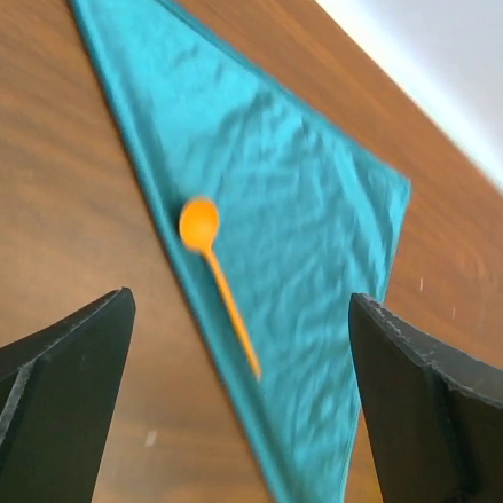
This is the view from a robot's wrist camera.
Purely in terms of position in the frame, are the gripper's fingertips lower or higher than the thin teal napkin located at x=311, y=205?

lower

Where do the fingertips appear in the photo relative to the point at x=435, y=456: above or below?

above

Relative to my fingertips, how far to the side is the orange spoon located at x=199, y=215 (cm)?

left: 4.4

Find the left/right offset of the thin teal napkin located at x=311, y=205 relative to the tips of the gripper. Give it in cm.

right: 5.9

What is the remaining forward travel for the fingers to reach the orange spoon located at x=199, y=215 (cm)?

18.0

